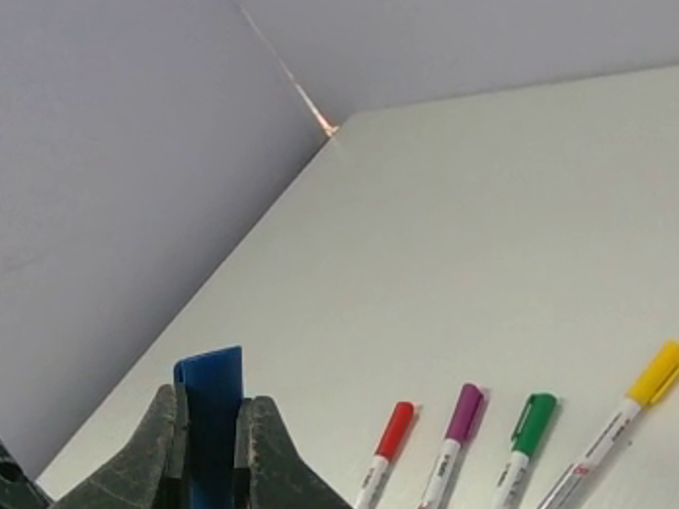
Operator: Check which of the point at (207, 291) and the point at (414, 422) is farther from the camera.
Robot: The point at (207, 291)
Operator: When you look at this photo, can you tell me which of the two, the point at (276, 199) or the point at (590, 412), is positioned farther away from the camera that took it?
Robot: The point at (276, 199)
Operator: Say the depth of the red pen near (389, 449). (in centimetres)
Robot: ~47.8 cm
